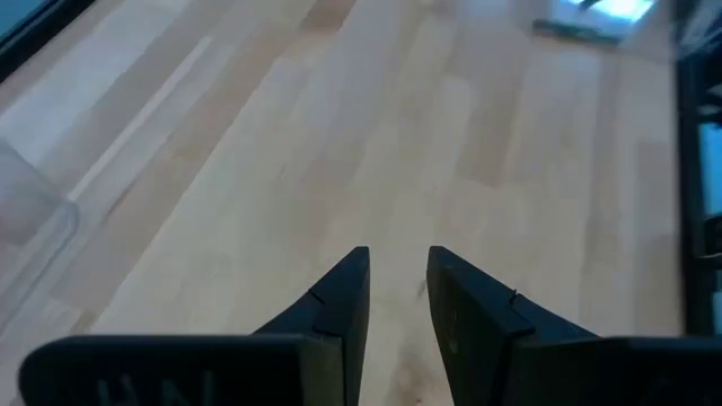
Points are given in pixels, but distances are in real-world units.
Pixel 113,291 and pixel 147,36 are 0.304 m apart.
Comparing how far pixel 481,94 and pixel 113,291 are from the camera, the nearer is pixel 113,291.
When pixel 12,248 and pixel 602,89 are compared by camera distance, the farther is pixel 602,89.
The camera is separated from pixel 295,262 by 0.324 m.
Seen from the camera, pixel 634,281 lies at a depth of 0.342 m.
